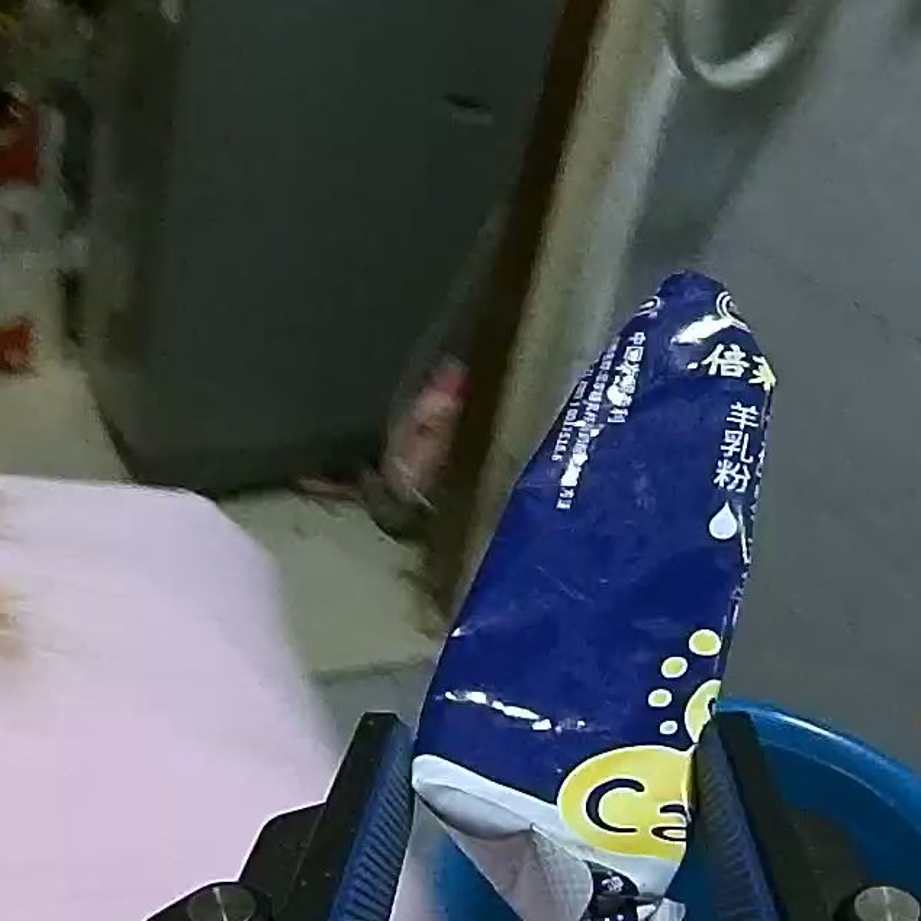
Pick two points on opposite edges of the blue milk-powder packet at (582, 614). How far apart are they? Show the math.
True size ≈ 3.9 cm
Edge pixels: (470, 593), (727, 641)
Size in the image = √((727 - 470)² + (641 - 593)²) = 261 px
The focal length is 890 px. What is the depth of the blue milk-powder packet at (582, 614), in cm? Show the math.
Distance = focal length × true size / size in the image = 890 × 3.9 / 261 = 13.3 cm
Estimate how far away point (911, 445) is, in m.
0.720
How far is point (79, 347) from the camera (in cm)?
145.5
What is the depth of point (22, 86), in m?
1.229
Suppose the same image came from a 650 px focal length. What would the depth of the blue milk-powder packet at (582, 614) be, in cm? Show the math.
Distance = focal length × true size / size in the image = 650 × 3.9 / 261 = 9.7 cm
